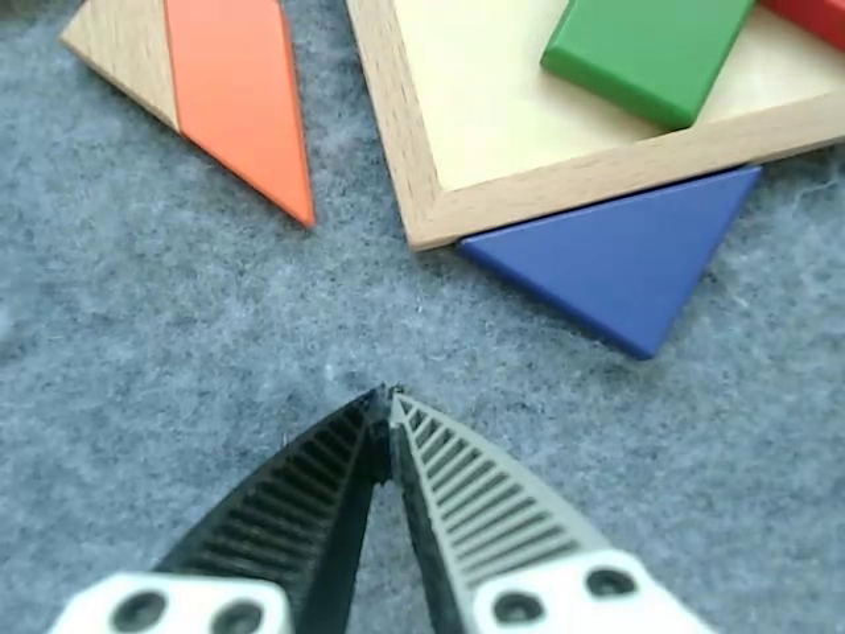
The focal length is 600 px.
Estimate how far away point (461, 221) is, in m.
0.125
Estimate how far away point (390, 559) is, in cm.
13.0
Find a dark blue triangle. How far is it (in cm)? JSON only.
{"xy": [621, 263], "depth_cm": 12.3}
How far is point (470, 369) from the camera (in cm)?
13.2
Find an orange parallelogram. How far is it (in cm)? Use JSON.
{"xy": [239, 111], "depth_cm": 12.8}
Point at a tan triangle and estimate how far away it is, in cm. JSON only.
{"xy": [119, 36], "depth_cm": 12.9}
